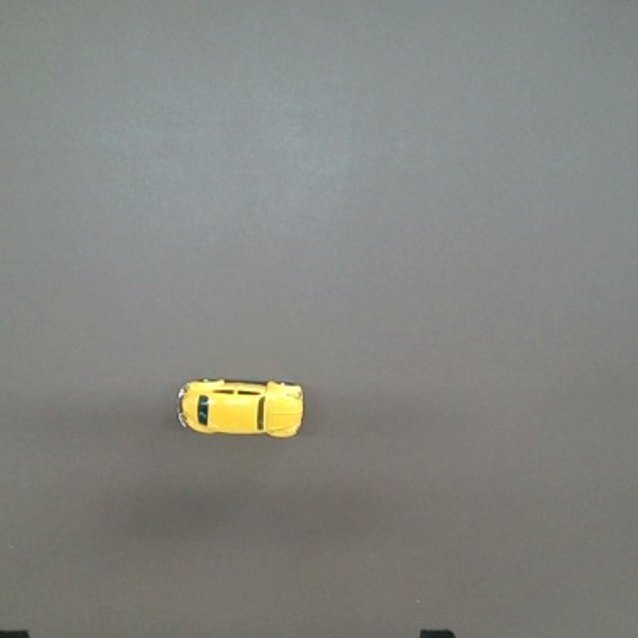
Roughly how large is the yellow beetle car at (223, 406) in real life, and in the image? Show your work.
Real span ≈ 10.6 cm
Opposite edges: (179, 405), (302, 409)
Span in the image = √((302 − 179)² + (409 − 405)²) = 123 px
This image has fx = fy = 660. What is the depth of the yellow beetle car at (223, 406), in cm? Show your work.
Distance from the camera = focal length × real span ÷ span in the image = 660 × 10.6 ÷ 123 = 56.9 cm
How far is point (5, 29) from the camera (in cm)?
52.9
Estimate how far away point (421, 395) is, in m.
0.599
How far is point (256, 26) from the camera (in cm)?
53.5
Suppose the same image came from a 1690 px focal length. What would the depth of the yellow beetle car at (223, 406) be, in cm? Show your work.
Distance from the camera = focal length × real span ÷ span in the image = 1690 × 10.6 ÷ 123 = 145.6 cm
